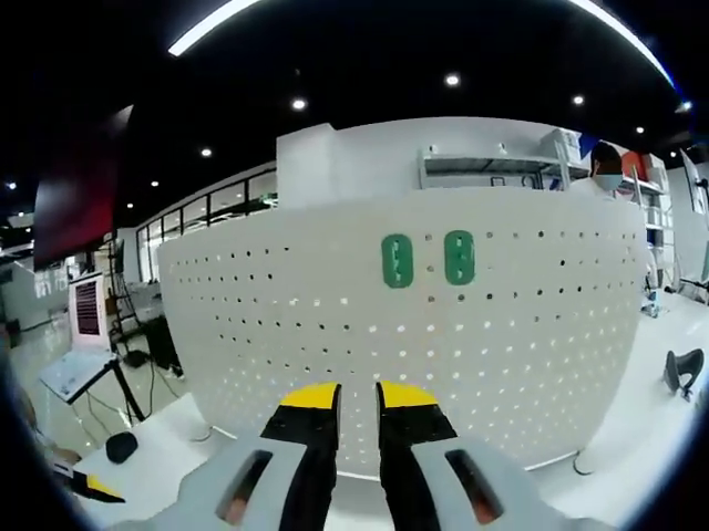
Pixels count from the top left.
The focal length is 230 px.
<question>Estimate the camera's range to the white pegboard mounting plate at x=442, y=332. Give it in centimeters.</question>
<answer>19.1 cm</answer>
<question>Estimate the camera's range to point x=177, y=300. Give it in centimeters.</question>
<answer>28.7 cm</answer>
<question>Estimate the camera's range to point x=227, y=341. Give it in centimeters.</question>
<answer>26.4 cm</answer>
<question>Estimate the camera's range to point x=280, y=178. Give it in centimeters.</question>
<answer>257.3 cm</answer>
<question>Estimate the camera's range to point x=532, y=222. Give it in centimeters.</question>
<answer>15.5 cm</answer>
<question>Estimate the camera's range to point x=480, y=357. Give it in centimeters.</question>
<answer>18.5 cm</answer>
